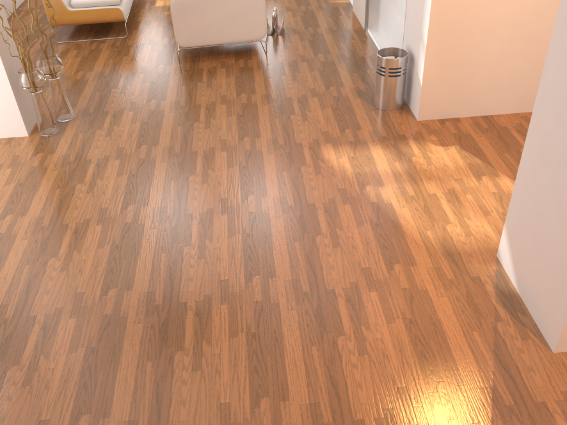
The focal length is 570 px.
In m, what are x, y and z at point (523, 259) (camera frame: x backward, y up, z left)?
(-2.92, -0.24, -1.23)

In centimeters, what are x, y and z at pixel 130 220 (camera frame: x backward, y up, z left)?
(-366, -5, 99)

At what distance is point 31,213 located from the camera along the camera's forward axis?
376cm

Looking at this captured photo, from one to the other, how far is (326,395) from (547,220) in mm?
1303

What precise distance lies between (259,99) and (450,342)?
295 centimetres

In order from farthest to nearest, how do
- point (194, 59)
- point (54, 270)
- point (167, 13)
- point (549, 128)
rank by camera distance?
point (167, 13), point (194, 59), point (54, 270), point (549, 128)

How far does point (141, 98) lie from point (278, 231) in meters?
2.32

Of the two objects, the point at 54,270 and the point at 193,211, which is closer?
the point at 54,270

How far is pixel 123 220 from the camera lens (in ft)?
12.0

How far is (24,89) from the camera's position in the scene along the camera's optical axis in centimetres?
436

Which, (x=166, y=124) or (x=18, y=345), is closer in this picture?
(x=18, y=345)

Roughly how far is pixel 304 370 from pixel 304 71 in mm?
3487

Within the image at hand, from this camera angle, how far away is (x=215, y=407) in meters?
2.52

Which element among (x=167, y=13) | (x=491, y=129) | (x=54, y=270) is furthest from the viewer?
(x=167, y=13)

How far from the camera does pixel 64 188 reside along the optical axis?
3987 mm

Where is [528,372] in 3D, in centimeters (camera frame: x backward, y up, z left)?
(-260, -74, -112)

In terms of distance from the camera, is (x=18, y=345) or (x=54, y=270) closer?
(x=18, y=345)

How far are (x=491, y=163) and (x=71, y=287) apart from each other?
9.50ft

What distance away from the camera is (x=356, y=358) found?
8.88 ft

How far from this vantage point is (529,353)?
2.69 m

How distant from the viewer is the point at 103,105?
16.5 feet

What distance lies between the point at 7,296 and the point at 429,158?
9.48 ft

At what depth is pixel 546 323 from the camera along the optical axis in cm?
273
